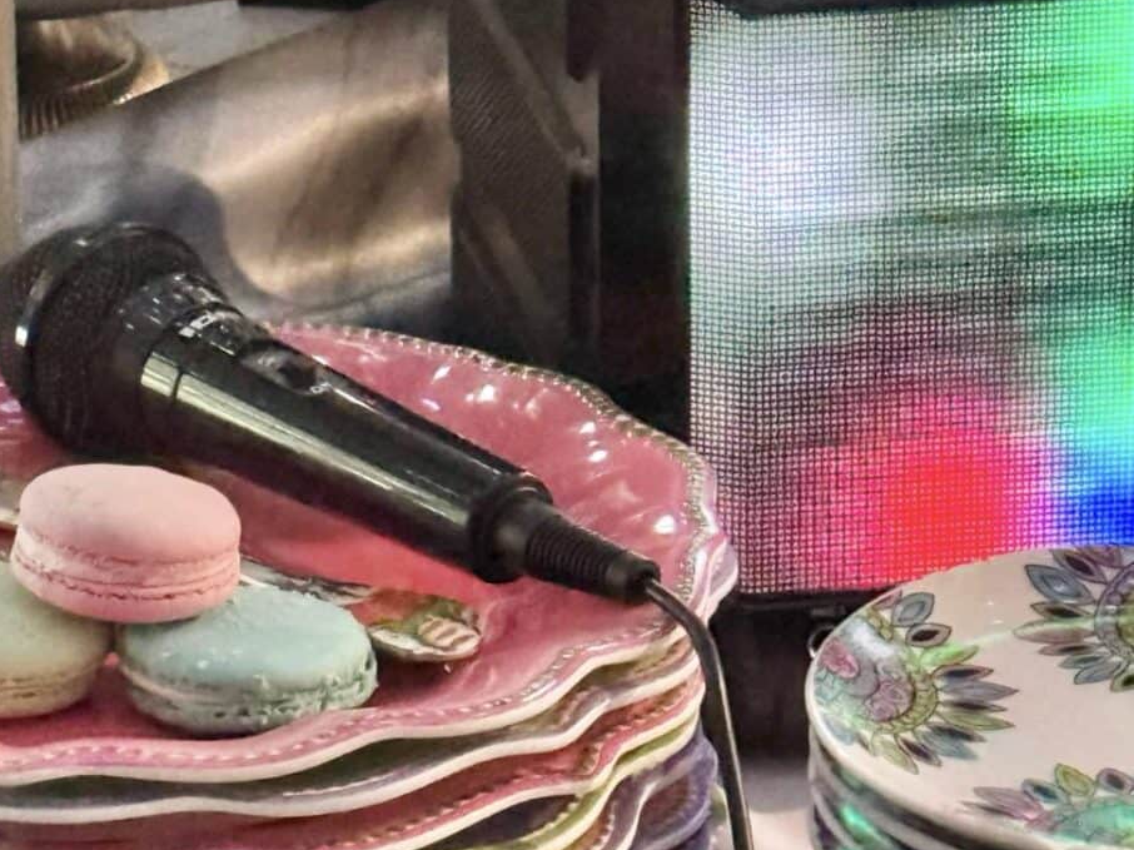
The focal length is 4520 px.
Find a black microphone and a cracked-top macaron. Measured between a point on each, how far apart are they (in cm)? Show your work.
Black microphone: at (263, 411), depth ≈ 90.8 cm
Cracked-top macaron: at (249, 664), depth ≈ 82.8 cm
Difference across the image ≈ 4.2 cm
Depth difference = 90.8 − 82.8 = 8.0 cm
Distance = √(difference across the image² + depth difference²) = √(4.2² + 8.0²) = 9.0 cm
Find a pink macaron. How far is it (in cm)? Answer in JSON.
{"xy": [128, 543], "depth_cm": 83.8}
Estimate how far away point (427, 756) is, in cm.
82.2
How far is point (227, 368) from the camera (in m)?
0.918
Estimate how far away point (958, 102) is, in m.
0.951
